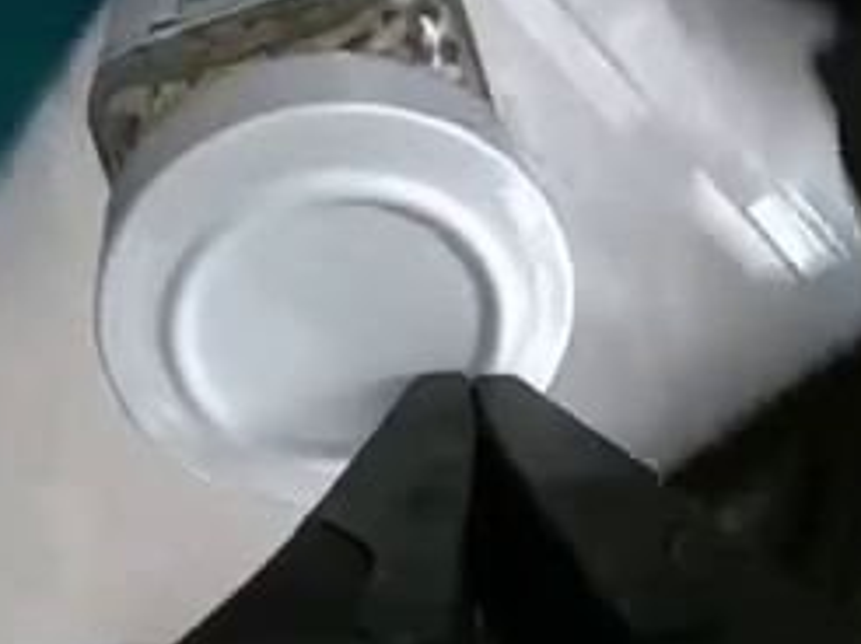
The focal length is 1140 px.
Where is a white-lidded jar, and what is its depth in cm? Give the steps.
Location: (337, 243)
Opposite edges: (103, 256), (486, 94)
Size in the image = √((486 − 103)² + (256 − 94)²) = 416 px
Physical size ≈ 3.9 cm
Distance from the camera = focal length × physical size / size in the image = 1140 × 3.9 / 416 = 10.7 cm
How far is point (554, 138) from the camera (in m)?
0.22
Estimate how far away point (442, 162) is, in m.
0.10
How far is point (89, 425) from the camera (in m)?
0.24
